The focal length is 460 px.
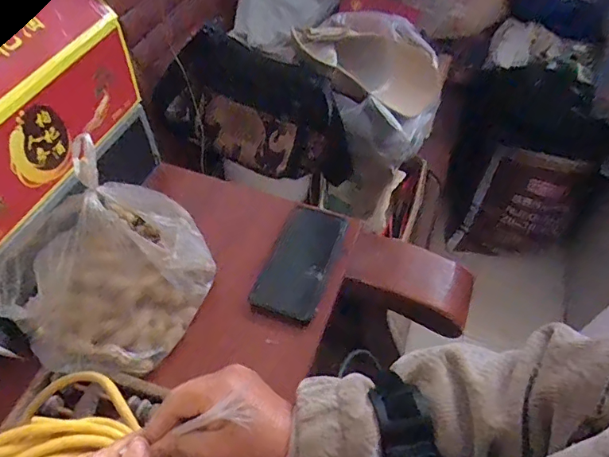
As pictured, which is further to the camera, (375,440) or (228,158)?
(228,158)

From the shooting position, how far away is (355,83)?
77.8 cm

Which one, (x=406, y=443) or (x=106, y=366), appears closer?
(x=406, y=443)

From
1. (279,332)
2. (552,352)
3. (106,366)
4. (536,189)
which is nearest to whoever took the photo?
(552,352)

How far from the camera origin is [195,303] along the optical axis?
527mm

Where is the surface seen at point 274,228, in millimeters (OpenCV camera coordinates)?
(-45, -1, 693)

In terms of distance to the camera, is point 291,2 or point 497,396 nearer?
point 497,396

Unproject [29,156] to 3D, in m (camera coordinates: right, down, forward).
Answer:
(-0.271, -0.071, 0.454)

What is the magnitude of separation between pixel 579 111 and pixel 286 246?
38.22 inches

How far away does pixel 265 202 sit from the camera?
68.9cm

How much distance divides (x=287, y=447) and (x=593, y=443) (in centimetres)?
18.1

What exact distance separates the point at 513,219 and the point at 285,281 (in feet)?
3.33

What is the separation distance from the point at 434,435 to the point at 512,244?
4.188ft

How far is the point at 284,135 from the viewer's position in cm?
76.3

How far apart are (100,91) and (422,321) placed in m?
0.57

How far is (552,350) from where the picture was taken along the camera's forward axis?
291mm

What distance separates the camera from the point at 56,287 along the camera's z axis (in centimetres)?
44.3

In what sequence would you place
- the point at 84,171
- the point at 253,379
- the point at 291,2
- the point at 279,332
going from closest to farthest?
the point at 253,379 → the point at 84,171 → the point at 279,332 → the point at 291,2

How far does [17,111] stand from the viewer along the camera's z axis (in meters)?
0.42

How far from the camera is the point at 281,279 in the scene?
1.835ft

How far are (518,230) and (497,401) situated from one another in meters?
1.21

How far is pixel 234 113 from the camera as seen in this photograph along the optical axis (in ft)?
2.57

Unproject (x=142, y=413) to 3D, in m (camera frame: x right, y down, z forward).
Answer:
(-0.154, 0.176, 0.438)
